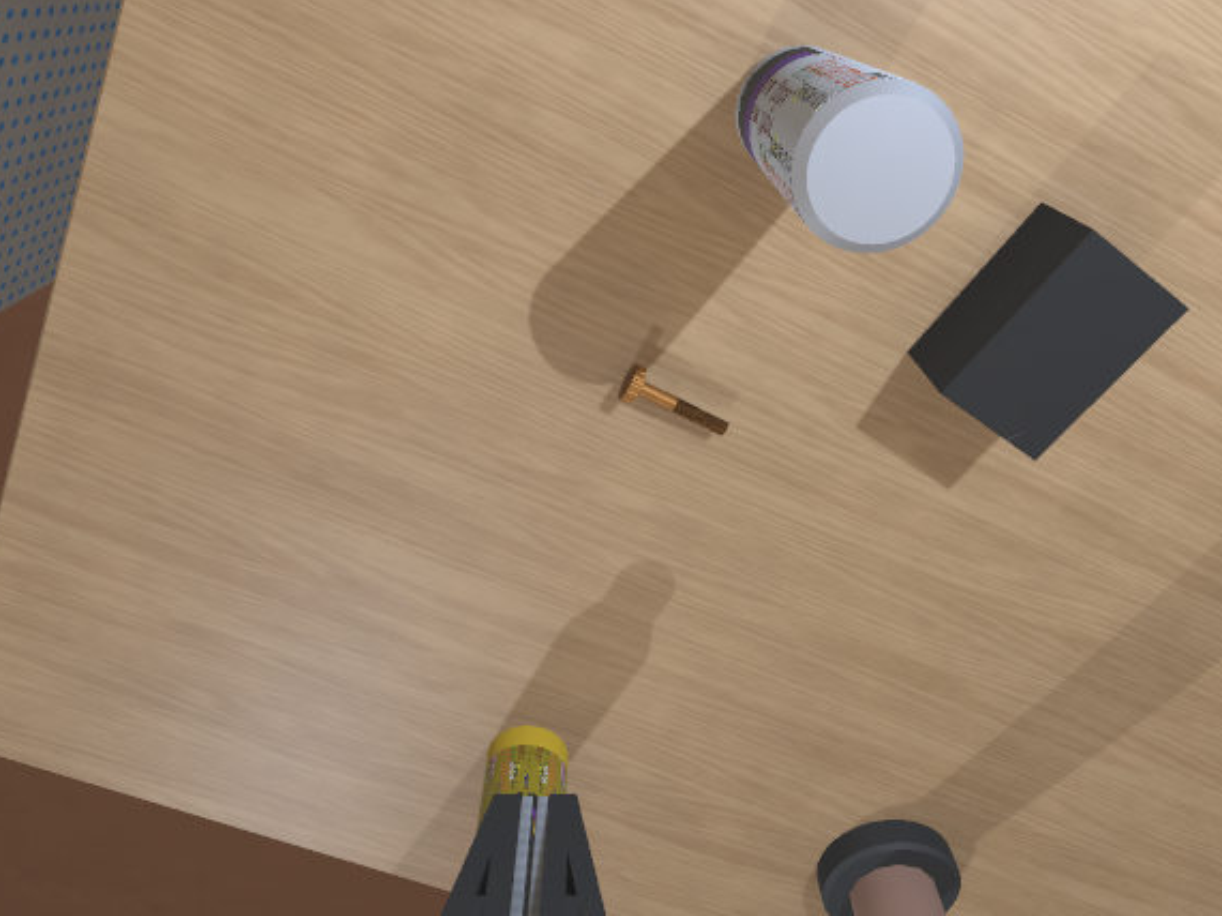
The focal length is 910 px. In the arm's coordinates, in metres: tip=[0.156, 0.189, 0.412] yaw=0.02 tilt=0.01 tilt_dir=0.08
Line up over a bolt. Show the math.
Bolt: at (666, 401)
Going straight down, the gripper lands at: (578, 245)
Error right in the image ≈ 0.043 m
Error up in the image ≈ -0.073 m
Image right, in the arm's axes = (cos(yaw), sin(yaw)) = (cos(0.02), sin(0.02)) = (1.000, 0.020)
Image up, in the arm's axes = (-sin(yaw), cos(yaw)) = (-0.020, 1.000)
Move = error right · image right + error up · image up = 0.043 · (1.000, 0.020) + (-0.073) · (-0.020, 1.000) = (0.044, -0.072) m
Goal = tip + move = (0.156, 0.189) + (0.044, -0.072) = (0.200, 0.117) m
Distance to move = √(0.044² + (-0.072)²) = 0.084 m
Lined up to begin with (within 0.02 m)? 0.084 ≥ 0.02, so no
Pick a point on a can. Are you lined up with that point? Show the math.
Can: at (850, 146)
Going straight down, the gripper lands at: (578, 245)
Error right in the image ≈ 0.084 m
Error up in the image ≈ 0.069 m
Image right, in the arm's axes = (cos(yaw), sin(yaw)) = (cos(0.02), sin(0.02)) = (1.000, 0.020)
Image up, in the arm's axes = (-sin(yaw), cos(yaw)) = (-0.020, 1.000)
Move = error right · image right + error up · image up = 0.084 · (1.000, 0.020) + 0.069 · (-0.020, 1.000) = (0.083, 0.071) m
Goal = tip + move = (0.156, 0.189) + (0.083, 0.071) = (0.239, 0.260) m
Distance to move = √(0.083² + 0.071²) = 0.109 m
Lined up (within 0.02 m)? 0.109 ≥ 0.02, so no
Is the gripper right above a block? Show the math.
Block: at (1043, 330)
Going straight down, the gripper lands at: (578, 245)
Error right in the image ≈ 0.200 m
Error up in the image ≈ -0.021 m
Image right, in the arm's axes = (cos(yaw), sin(yaw)) = (cos(0.02), sin(0.02)) = (1.000, 0.020)
Image up, in the arm's axes = (-sin(yaw), cos(yaw)) = (-0.020, 1.000)
Move = error right · image right + error up · image up = 0.200 · (1.000, 0.020) + (-0.021) · (-0.020, 1.000) = (0.200, -0.017) m
Goal = tip + move = (0.156, 0.189) + (0.200, -0.017) = (0.356, 0.172) m
Distance to move = √(0.200² + (-0.017)²) = 0.201 m
Lined up (within 0.02 m)? 0.201 ≥ 0.02, so no
